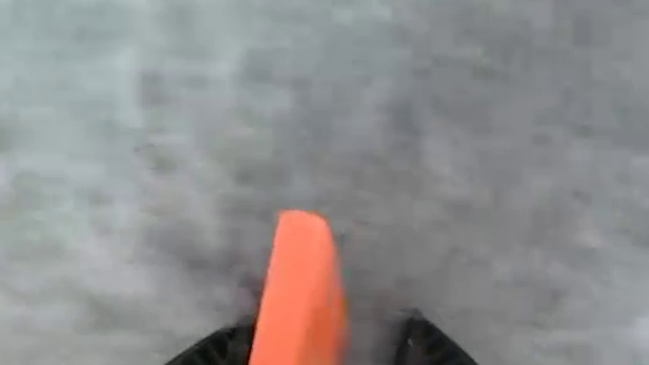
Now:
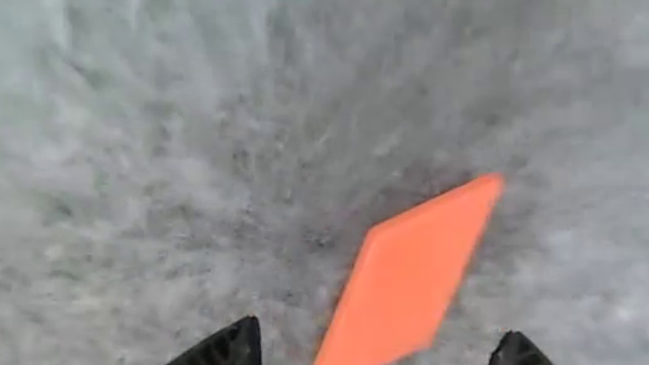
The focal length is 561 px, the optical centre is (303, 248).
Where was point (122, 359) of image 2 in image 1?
out of view
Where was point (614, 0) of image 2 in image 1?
out of view
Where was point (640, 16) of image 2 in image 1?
out of view
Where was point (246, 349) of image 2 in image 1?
on the gripper
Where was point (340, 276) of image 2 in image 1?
out of view
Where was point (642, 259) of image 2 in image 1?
out of view
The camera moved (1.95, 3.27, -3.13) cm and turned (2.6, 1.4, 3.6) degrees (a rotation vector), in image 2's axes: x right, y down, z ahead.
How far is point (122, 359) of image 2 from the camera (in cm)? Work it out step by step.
In image 1: out of view, so can't triangulate
Depth by eye: about 16.0 cm
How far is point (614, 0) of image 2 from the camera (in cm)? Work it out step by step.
In image 1: out of view, so can't triangulate
Depth by eye: about 14.7 cm
